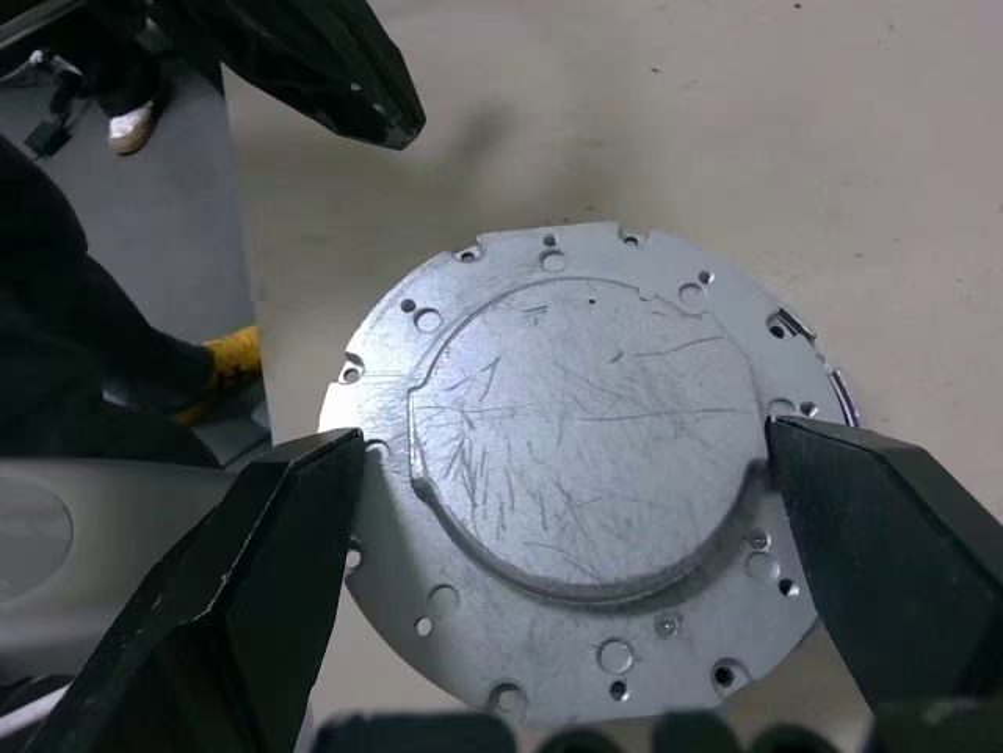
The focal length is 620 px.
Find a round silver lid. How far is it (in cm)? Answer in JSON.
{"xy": [575, 556], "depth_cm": 8.9}
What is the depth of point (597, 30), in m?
0.206
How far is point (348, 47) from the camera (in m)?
0.131
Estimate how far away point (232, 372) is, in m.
0.940
